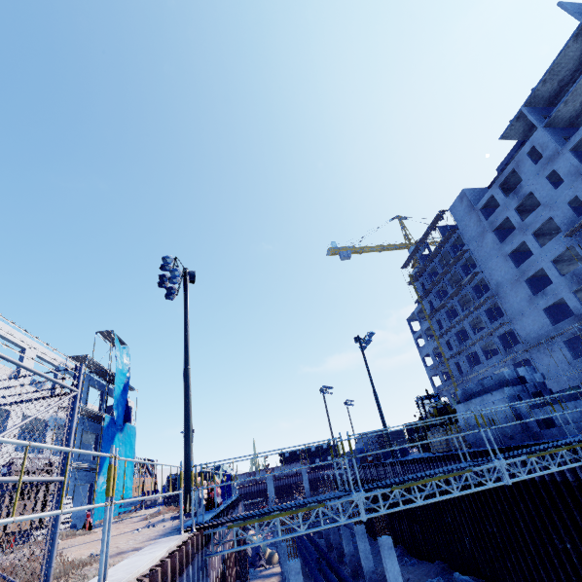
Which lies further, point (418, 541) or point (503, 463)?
point (418, 541)

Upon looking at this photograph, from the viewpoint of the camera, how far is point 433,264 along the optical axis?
180 feet

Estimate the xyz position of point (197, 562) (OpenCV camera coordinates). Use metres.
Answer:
(-1.87, 5.43, 6.15)

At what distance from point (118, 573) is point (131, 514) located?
29.8m

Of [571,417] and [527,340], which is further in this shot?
[527,340]

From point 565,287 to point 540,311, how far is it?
4173mm

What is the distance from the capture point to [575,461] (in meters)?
10.1

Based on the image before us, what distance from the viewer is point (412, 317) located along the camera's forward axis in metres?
65.4

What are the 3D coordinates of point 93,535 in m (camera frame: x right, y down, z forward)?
(-8.04, 10.03, 12.71)

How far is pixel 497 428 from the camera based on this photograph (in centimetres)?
1410

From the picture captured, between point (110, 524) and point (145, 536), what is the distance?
6119 millimetres

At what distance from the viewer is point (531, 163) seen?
3532 centimetres

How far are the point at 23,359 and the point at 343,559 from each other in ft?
99.3

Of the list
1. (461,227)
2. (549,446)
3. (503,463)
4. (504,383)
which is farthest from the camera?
(461,227)

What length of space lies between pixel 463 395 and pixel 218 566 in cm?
1470

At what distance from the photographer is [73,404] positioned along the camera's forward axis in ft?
14.7

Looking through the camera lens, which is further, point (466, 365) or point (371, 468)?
point (466, 365)

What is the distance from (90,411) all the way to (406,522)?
1025 inches

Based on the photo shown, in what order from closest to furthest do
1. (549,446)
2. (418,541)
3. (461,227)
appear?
1. (549,446)
2. (418,541)
3. (461,227)

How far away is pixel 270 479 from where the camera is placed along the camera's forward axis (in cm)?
3854

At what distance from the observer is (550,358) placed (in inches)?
1374

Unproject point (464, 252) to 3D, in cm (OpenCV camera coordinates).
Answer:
(2615, -572, 4625)

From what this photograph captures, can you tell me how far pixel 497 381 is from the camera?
1467 cm
